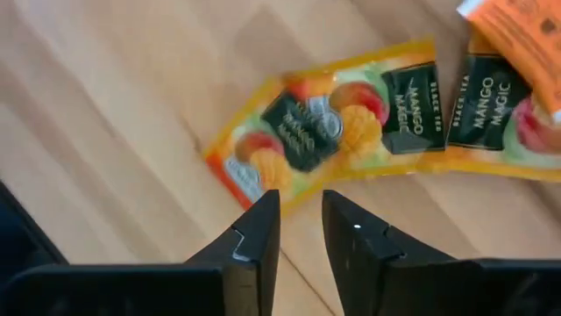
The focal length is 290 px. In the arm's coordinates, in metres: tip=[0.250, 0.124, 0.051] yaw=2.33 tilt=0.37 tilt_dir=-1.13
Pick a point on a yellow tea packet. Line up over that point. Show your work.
Yellow tea packet: at (345, 115)
Where the gripper would land: (332, 168)
Offset right in the image ~ 0.006 m
Offset up in the image ~ 0.029 m
Image right, in the arm's axes = (cos(yaw), sin(yaw)) = (cos(2.33), sin(2.33)) = (-0.688, 0.725)
Image up, in the arm's axes = (-sin(yaw), cos(yaw)) = (-0.725, -0.688)
Move = offset right * image right + offset up * image up = 0.006 * (-0.688, 0.725) + 0.029 * (-0.725, -0.688) = (-0.025, -0.016) m
Goal = tip + move = (0.250, 0.124) + (-0.025, -0.016) = (0.225, 0.108) m
Distance to move = sqrt((-0.025)**2 + (-0.016)**2) = 0.030 m
Lined up already (within 0.02 m)? 0.030 >= 0.02, so no
